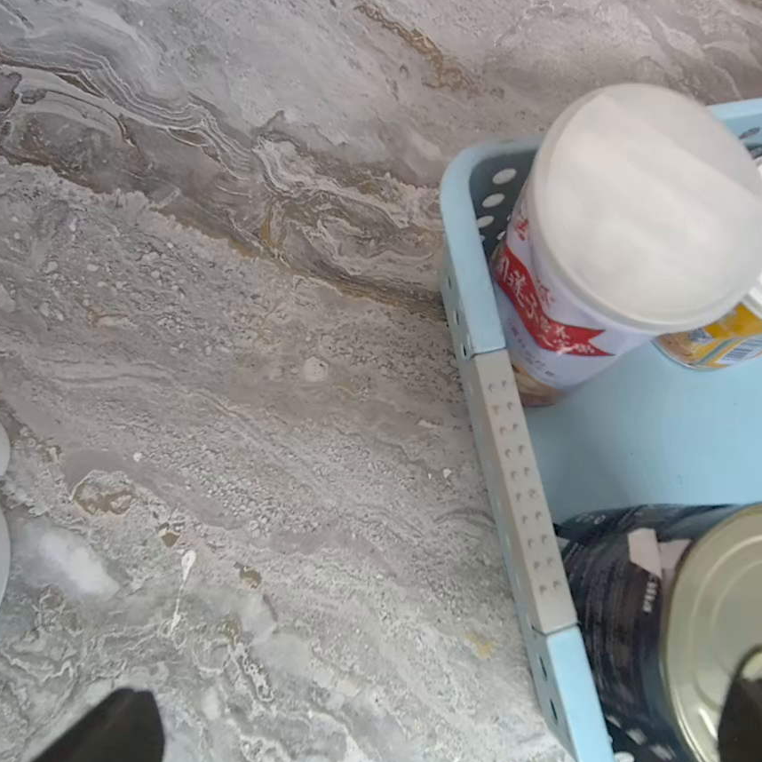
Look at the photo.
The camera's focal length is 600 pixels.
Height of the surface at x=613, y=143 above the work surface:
123 millimeters.
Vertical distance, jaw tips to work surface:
152 millimeters.
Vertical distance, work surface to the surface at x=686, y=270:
124 millimeters.
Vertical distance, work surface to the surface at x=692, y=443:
0 millimeters.
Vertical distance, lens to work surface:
254 millimeters.
